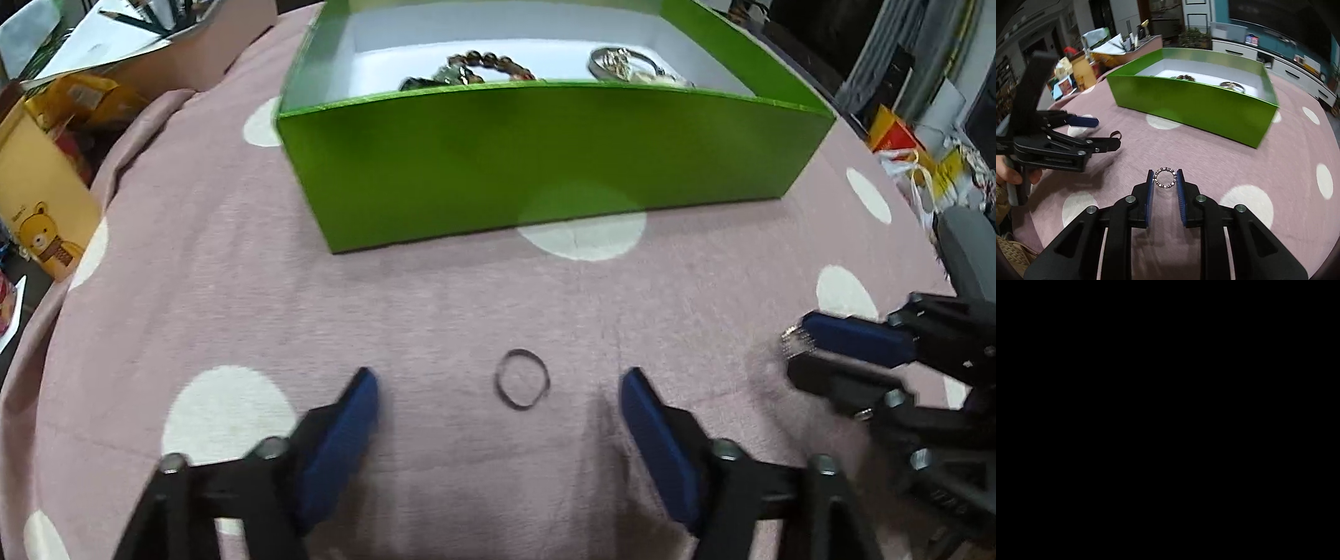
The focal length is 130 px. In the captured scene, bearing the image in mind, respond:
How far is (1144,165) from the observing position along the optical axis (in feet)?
0.544

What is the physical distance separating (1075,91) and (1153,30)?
8.850 ft

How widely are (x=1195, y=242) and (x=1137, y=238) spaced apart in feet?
0.194

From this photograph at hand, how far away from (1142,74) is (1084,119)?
18.3cm

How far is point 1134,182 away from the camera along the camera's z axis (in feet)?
0.500

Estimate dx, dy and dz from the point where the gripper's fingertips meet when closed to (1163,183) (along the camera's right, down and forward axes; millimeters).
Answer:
(-5, 14, 19)

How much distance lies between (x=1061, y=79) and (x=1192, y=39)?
1.789 meters

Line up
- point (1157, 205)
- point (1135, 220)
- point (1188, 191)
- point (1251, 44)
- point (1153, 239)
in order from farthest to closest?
point (1251, 44), point (1157, 205), point (1153, 239), point (1188, 191), point (1135, 220)

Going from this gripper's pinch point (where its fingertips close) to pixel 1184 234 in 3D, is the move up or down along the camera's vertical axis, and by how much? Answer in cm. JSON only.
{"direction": "down", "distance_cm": 5.8}

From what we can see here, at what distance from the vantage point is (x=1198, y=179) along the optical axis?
0.145 meters

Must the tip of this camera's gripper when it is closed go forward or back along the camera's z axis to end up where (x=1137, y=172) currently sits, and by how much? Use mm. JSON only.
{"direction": "forward", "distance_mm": 32}

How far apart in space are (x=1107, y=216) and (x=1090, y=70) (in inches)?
17.90

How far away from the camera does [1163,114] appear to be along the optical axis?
0.212 m

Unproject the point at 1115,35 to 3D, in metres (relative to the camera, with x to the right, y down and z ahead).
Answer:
(-1.269, -2.595, 2.345)

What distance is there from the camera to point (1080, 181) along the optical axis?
15.8 centimetres

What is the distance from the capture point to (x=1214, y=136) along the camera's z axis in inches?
7.20

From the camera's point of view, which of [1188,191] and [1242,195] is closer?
[1188,191]

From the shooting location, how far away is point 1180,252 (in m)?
0.094

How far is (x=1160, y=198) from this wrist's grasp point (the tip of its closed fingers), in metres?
0.029

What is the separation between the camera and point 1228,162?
0.503 feet

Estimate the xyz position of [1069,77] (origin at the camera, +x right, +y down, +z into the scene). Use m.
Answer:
(-0.499, -0.322, 0.488)

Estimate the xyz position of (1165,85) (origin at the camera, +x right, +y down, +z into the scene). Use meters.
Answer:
(-0.001, -0.072, 0.165)

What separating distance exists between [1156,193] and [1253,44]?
1.924m

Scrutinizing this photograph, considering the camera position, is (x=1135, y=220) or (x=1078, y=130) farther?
(x=1078, y=130)

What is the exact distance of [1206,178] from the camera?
14.5 centimetres

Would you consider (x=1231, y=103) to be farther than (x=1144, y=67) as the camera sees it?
No

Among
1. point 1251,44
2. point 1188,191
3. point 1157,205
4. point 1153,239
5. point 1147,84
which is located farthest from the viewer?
point 1251,44
